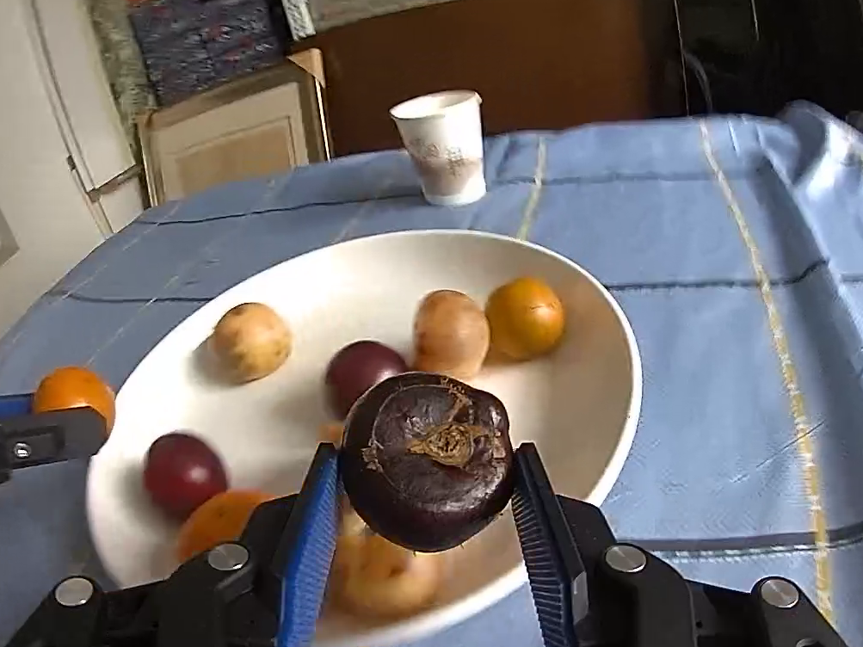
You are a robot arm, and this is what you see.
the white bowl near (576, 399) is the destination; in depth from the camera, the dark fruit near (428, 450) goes farther
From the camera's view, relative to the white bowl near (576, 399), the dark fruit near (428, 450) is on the left.
